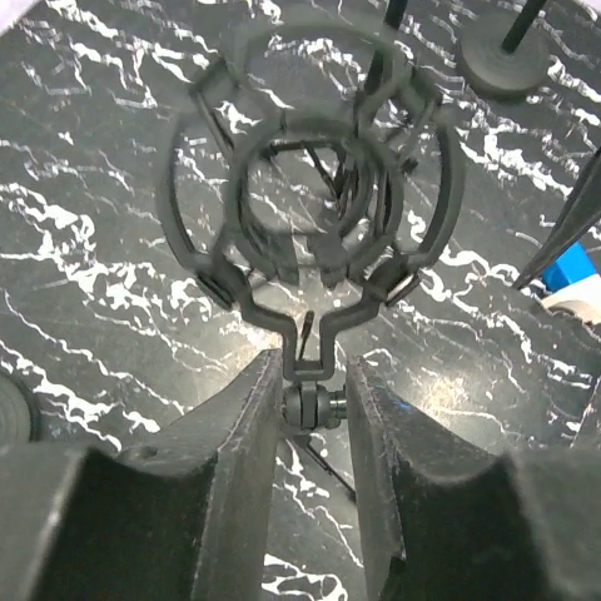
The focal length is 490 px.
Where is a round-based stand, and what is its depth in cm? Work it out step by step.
Location: (498, 74)
Edges: (457, 56), (549, 56)
Span in pixels = 549 - 457 = 92 px
Actual span ~ 10.8 cm
Depth = focal length * actual span / span in pixels = 490 * 10.8 / 92 = 57.5 cm
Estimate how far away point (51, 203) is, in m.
0.462
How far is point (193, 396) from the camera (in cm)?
42.9
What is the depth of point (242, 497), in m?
0.078
